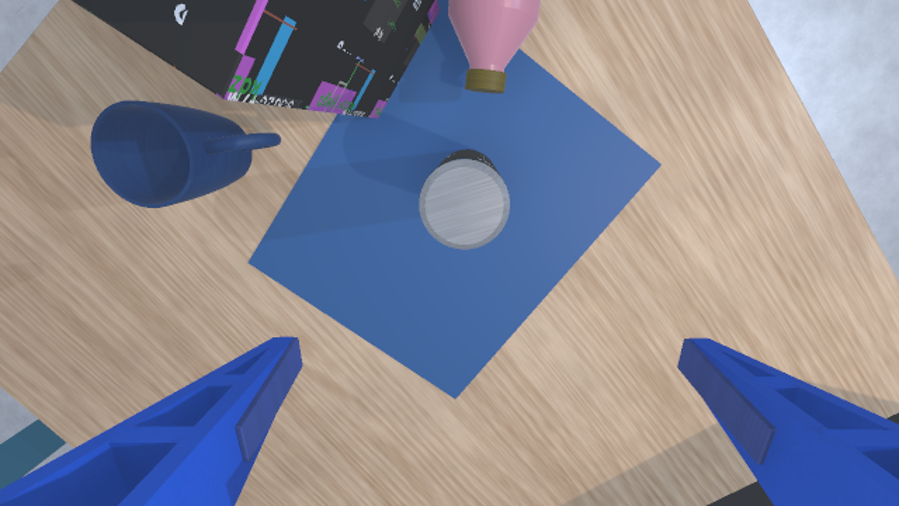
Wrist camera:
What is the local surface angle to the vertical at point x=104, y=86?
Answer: 90 degrees
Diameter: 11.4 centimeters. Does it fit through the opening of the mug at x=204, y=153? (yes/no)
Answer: No
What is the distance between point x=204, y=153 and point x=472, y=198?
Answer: 20.0 centimeters
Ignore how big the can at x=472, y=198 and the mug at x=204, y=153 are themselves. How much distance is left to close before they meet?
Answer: 12.3 centimeters
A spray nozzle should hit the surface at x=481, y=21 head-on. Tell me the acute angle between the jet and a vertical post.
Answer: 36 degrees
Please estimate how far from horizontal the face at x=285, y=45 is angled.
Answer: 90 degrees
